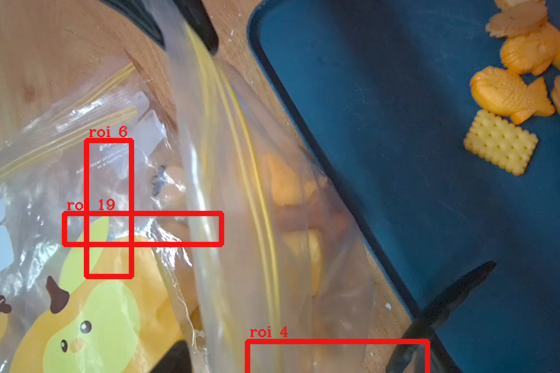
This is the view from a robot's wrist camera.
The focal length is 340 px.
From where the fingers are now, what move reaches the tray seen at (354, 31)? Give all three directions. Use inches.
The displacement from the fingertips to the tray seen at (354, 31) in the end-effector frame is 1.6 inches right, 2.2 inches up and 9.9 inches forward.
